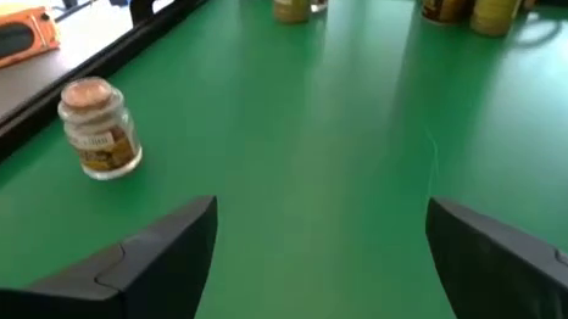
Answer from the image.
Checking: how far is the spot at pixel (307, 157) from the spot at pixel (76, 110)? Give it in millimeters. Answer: ~154 mm
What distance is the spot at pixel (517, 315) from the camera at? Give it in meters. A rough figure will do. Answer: Somewhere near 0.07 m.
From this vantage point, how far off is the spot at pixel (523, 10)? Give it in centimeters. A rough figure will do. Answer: The spot at pixel (523, 10) sits about 48 cm away.
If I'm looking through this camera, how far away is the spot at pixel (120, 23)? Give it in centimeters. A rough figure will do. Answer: Close to 241 cm.
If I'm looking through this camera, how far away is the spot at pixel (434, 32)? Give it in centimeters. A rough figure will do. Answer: Somewhere near 43 cm.
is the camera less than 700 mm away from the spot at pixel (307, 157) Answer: yes
